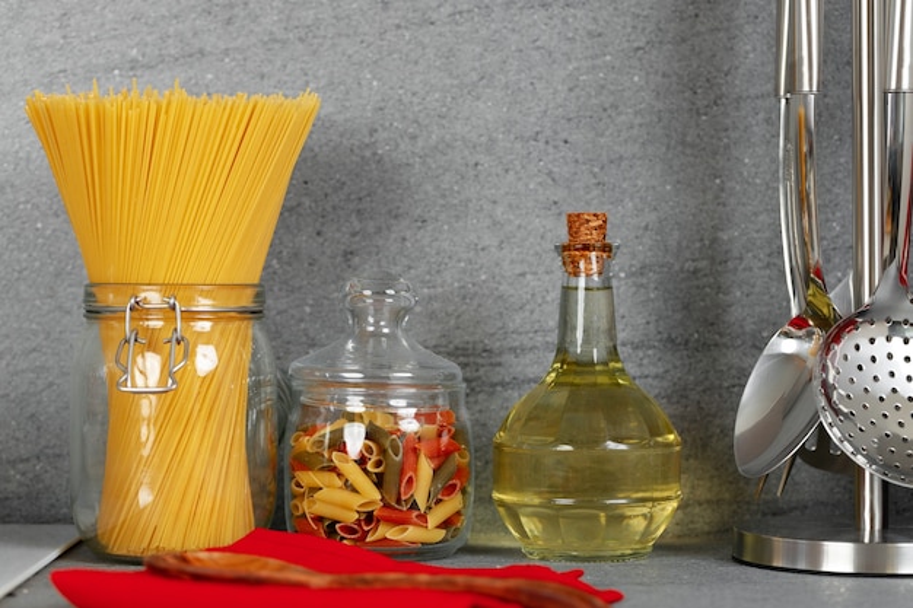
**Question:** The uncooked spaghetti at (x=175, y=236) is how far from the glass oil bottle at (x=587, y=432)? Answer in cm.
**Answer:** roughly 25.2 centimeters

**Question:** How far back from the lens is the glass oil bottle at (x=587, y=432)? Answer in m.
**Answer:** roughly 1.113 meters

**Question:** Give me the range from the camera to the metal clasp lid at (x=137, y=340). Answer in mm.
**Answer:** roughly 1092 millimeters

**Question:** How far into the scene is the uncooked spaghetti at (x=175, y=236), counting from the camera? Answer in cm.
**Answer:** roughly 109.4 centimeters

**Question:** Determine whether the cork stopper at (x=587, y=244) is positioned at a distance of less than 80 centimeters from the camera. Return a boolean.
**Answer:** false

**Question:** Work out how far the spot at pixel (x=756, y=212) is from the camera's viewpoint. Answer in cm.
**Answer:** roughly 123.1 centimeters

